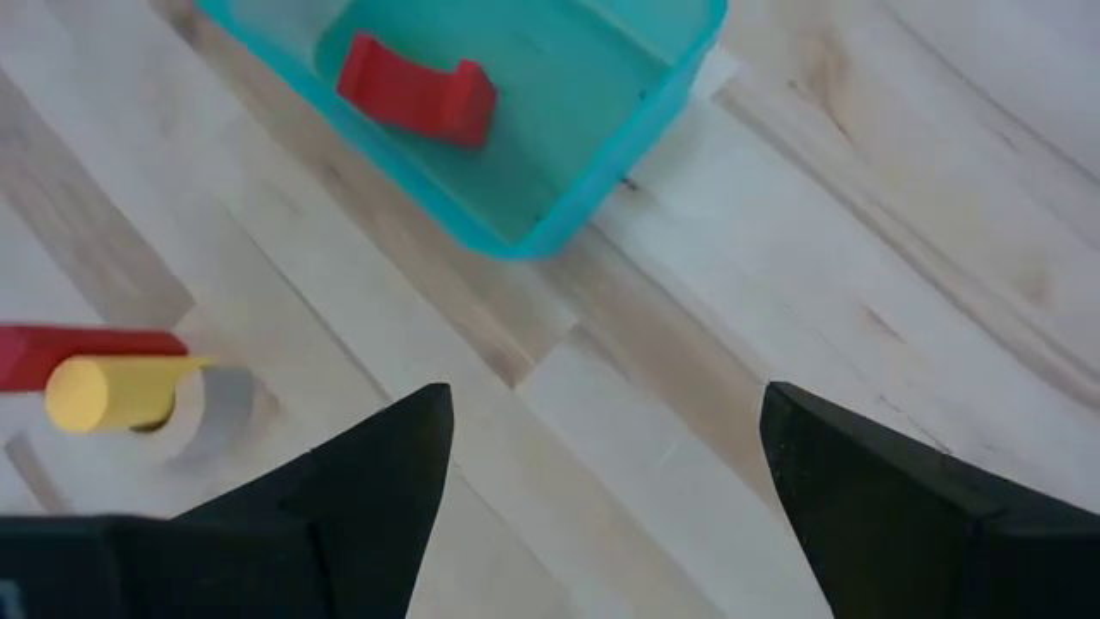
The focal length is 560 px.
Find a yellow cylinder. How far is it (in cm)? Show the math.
Pixel: (109, 392)
Edge pixels: (128, 356), (128, 427)
Apparent span = 427 - 356 = 71 px
Real span ≈ 2.9 cm
Depth = focal length · real span / apparent span = 560 · 2.9 / 71 = 22.9 cm
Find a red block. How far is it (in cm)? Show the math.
Pixel: (421, 100)
Edge pixels: (342, 68), (493, 110)
Apparent span = √((493 - 342)² + (110 - 68)²) = 157 px
Real span ≈ 6.9 cm
Depth = focal length · real span / apparent span = 560 · 6.9 / 157 = 24.6 cm
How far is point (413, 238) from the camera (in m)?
0.263
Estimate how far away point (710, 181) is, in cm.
24.2
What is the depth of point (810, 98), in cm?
23.8
